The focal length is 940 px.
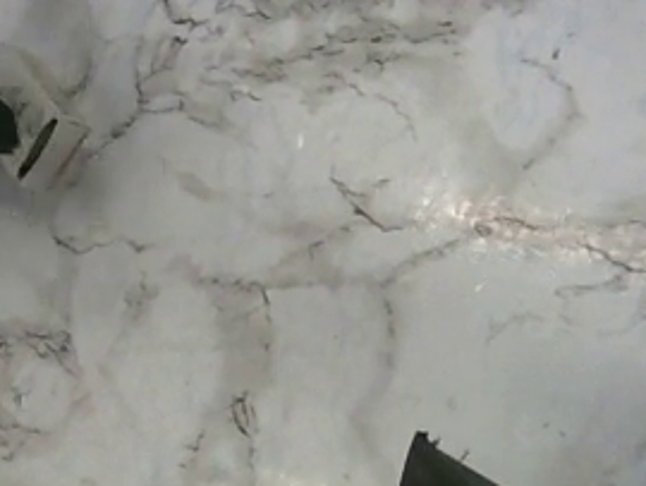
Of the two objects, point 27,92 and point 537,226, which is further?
point 27,92

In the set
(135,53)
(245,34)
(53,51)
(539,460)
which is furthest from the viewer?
(53,51)

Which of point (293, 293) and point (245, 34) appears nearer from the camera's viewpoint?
point (293, 293)

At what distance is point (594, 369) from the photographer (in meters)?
0.22

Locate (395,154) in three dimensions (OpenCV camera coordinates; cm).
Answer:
(1.9, -2.4, 26.7)

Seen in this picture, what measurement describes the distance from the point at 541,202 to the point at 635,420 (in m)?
0.06

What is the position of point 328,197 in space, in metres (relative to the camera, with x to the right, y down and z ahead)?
(0.001, -0.013, 0.276)

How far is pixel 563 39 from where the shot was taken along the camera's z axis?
0.808 ft

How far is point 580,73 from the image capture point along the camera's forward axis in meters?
0.24

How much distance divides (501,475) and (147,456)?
120mm

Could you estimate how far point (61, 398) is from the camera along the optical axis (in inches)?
12.84

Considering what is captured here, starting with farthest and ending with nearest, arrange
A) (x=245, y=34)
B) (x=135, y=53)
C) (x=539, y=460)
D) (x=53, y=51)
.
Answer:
(x=53, y=51)
(x=135, y=53)
(x=245, y=34)
(x=539, y=460)

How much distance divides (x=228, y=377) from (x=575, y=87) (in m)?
0.12

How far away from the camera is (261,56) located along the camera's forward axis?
0.30 meters

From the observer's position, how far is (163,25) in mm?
334

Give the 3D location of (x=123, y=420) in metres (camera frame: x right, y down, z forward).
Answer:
(-0.067, 0.059, 0.306)

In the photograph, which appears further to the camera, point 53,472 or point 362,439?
point 53,472

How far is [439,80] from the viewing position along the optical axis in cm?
26.4

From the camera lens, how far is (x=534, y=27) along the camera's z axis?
9.89 inches

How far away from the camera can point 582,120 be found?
238mm

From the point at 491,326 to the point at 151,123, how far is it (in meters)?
0.15

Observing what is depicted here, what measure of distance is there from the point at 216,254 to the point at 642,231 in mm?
127

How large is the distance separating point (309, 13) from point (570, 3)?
81 mm
